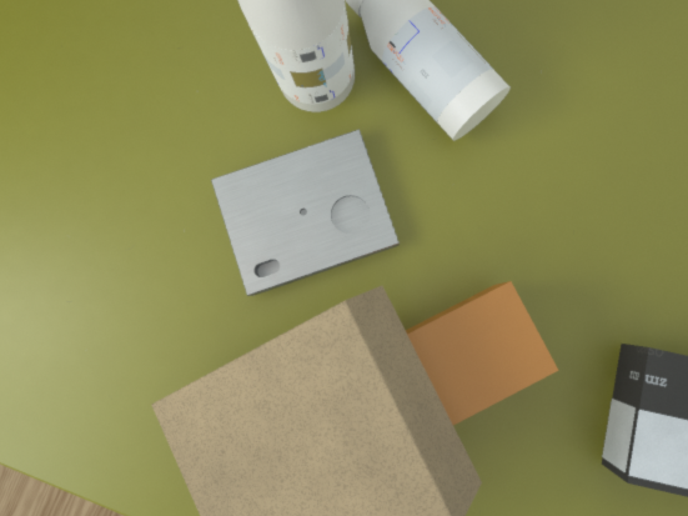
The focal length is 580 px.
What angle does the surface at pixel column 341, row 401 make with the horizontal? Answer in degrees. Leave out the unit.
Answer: 25
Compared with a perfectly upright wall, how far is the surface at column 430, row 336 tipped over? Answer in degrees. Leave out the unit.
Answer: 90
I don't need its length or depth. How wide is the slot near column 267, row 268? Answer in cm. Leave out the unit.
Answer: 1
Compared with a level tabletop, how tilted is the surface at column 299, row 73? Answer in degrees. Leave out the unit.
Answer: 90
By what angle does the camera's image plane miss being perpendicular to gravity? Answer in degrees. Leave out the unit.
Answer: 7
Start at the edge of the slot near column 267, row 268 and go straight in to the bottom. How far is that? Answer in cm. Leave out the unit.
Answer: 1
